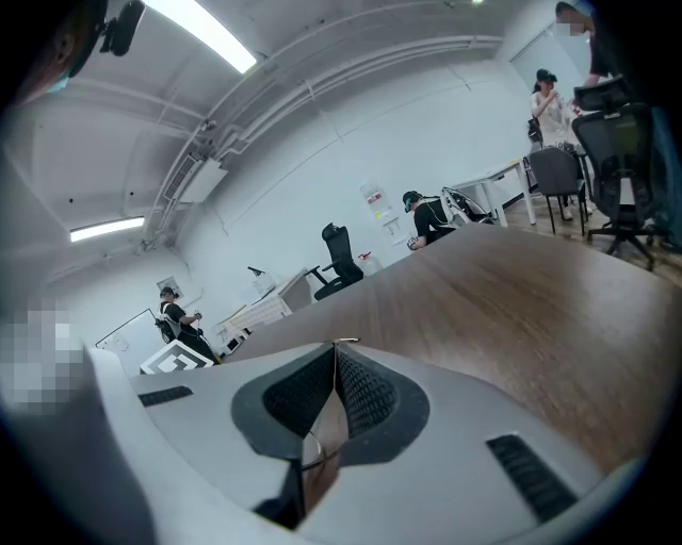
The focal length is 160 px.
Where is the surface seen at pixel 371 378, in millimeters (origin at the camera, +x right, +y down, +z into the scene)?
(18, 58, 73)

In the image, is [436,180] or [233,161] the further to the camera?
[233,161]

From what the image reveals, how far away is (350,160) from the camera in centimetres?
205.3

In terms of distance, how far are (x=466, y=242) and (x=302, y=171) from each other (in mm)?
2428

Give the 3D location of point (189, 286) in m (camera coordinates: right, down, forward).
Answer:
(-3.563, 0.493, 3.104)

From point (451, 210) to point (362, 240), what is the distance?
1.344 meters

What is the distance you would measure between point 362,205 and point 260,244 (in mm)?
1823

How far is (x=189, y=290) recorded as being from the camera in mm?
3072

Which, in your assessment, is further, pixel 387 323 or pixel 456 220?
pixel 456 220

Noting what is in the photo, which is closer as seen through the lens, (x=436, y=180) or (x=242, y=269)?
(x=436, y=180)

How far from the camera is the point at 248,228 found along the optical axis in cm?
262.6

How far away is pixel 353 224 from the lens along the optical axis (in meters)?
2.287

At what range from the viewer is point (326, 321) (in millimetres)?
500

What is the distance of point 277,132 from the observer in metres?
2.076

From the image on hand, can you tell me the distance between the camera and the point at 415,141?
5.913ft

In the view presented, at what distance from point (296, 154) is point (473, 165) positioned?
2663mm

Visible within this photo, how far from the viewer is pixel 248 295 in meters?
1.953

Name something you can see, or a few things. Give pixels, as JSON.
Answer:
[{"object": "thin wire", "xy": [351, 340]}]
